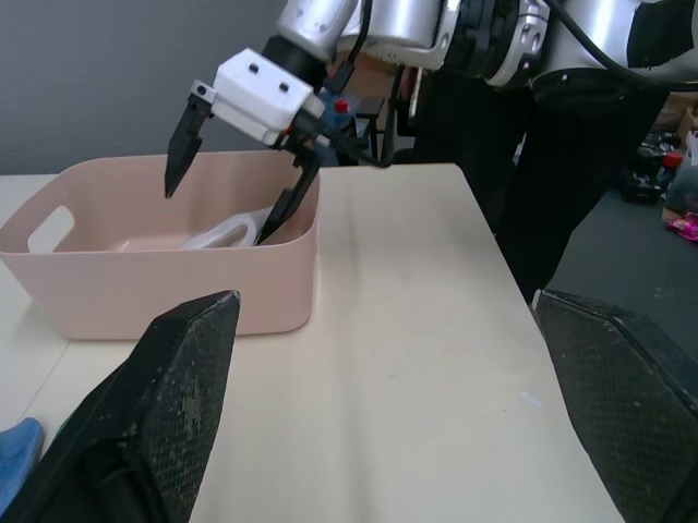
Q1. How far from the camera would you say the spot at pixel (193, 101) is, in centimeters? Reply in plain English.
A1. From where the picture was taken, the spot at pixel (193, 101) is about 27.2 cm away.

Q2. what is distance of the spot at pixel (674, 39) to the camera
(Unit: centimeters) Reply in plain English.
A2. The distance between the lens and the spot at pixel (674, 39) is 26.0 cm.

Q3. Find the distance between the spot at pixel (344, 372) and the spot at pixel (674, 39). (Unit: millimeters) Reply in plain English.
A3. distance from the spot at pixel (344, 372) to the spot at pixel (674, 39) is roughly 301 mm

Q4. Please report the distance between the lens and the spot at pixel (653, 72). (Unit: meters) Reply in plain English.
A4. From where the picture was taken, the spot at pixel (653, 72) is about 0.275 m away.

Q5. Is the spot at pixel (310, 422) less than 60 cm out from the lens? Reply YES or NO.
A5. YES

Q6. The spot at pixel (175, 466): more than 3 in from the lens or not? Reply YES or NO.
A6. NO

